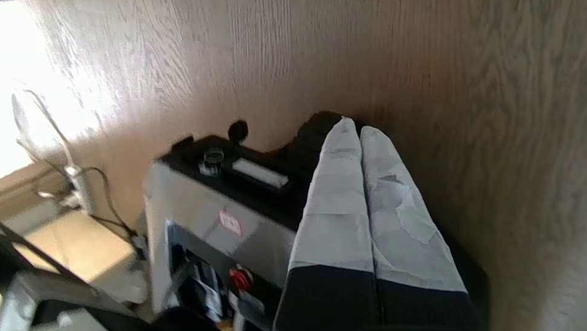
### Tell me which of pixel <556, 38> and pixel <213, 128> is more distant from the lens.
Pixel <213, 128>.

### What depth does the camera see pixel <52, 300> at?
17.2 in.

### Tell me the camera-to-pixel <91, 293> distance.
18.6 in.

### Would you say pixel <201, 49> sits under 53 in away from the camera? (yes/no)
Yes.

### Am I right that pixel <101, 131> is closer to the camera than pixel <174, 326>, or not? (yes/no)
No.

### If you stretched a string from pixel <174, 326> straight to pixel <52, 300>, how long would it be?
5.2 in.

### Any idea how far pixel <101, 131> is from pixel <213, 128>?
22.6 in.

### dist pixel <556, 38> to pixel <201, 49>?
22.9 in.

